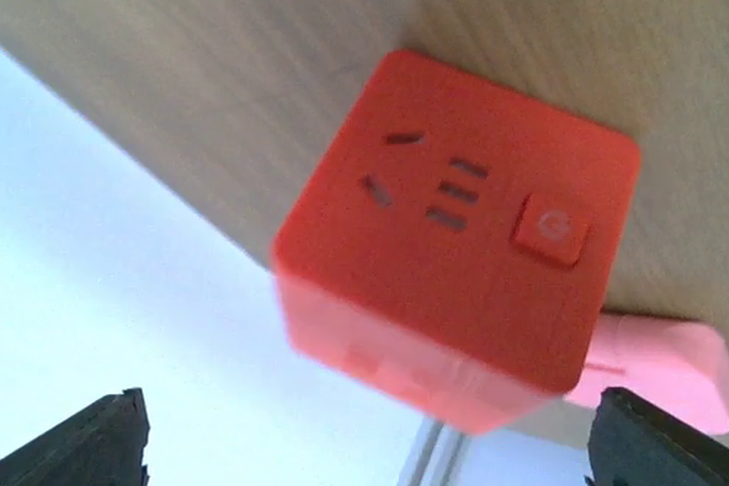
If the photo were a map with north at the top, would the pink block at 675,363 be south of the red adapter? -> yes
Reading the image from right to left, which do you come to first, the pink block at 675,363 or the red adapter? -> the pink block
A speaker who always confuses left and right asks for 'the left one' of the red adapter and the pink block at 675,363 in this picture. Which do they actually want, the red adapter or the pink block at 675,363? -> the pink block
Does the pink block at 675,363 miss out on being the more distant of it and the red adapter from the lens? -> no
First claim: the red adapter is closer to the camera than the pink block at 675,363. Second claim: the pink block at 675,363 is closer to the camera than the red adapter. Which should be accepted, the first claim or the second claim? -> the first claim
